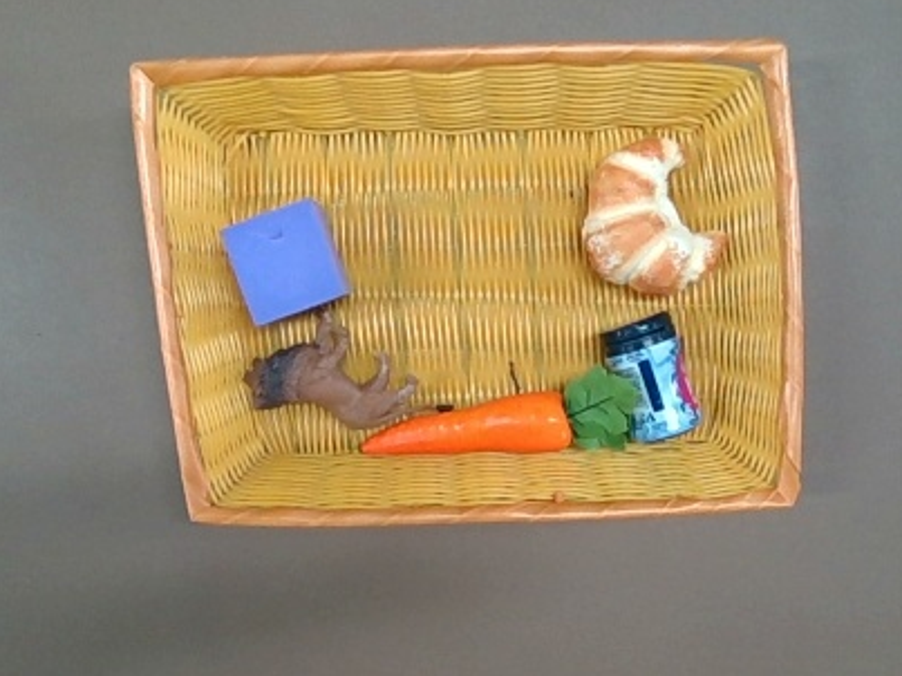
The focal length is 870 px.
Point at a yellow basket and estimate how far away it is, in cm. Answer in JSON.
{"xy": [175, 296], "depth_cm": 53.1}
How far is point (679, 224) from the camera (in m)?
0.552
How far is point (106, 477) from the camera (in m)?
0.613
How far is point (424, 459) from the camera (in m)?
0.592
